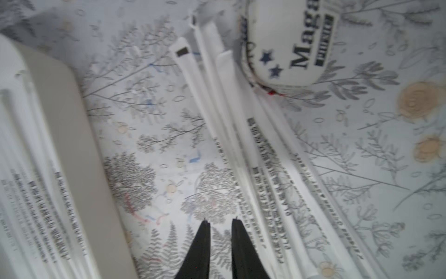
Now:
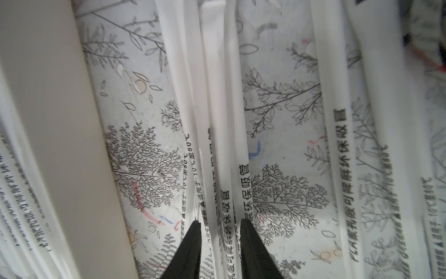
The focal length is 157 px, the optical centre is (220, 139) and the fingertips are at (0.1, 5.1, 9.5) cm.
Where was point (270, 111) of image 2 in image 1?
[200, 130]
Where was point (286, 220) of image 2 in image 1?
[229, 201]
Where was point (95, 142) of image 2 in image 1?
[96, 168]
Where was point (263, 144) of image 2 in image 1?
[201, 151]
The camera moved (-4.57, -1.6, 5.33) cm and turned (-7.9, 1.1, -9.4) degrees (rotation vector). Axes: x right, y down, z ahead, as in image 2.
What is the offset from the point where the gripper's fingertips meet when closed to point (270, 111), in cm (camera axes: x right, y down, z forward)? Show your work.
Match in image 1: (200, 130)
Lens distortion: small
Without the rotation = (200, 130) rotated by (7.9, -1.1, 9.4) degrees = (200, 105)
Parallax in x = 200 − 270 = -70 px
Pixels from centre = 200 − 220 = -20 px
Depth = (focal length × move right − pixels from centre × move ahead) ÷ parallax = (157 × (-4.57) − (-20) × 5.33) ÷ (-70) = (-717.49 − (-106.6)) ÷ (-70) = -610.89 ÷ (-70) = 8.7 cm
Right of the camera ≈ 2.8 cm
Down from the camera ≈ -1.4 cm
Offset = (right, down, depth) − fingertips = (2.8, -1.4, 8.7) − (0.1, 5.1, 9.5) = (2.7, -6.5, -0.8) cm
Is that point where the fingertips would close? no
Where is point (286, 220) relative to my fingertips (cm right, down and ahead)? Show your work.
Match in image 1: (229, 201)
Lens distortion: small
Without the rotation = (229, 201) rotated by (7.9, -1.1, 9.4) degrees = (218, 178)
Parallax in x = 218 − 286 = -68 px
Pixels from centre = 218 − 220 = -2 px
Depth = (focal length × move right − pixels from centre × move ahead) ÷ parallax = (157 × (-4.57) − (-2) × 5.33) ÷ (-68) = (-717.49 − (-10.66)) ÷ (-68) = -706.83 ÷ (-68) = 10.4 cm
Right of the camera ≈ 4.4 cm
Down from the camera ≈ 5.0 cm
Offset = (right, down, depth) − fingertips = (4.4, 5.0, 10.4) − (0.1, 5.1, 9.5) = (4.3, -0.1, 0.9) cm
Is that point where the fingertips would close? maybe
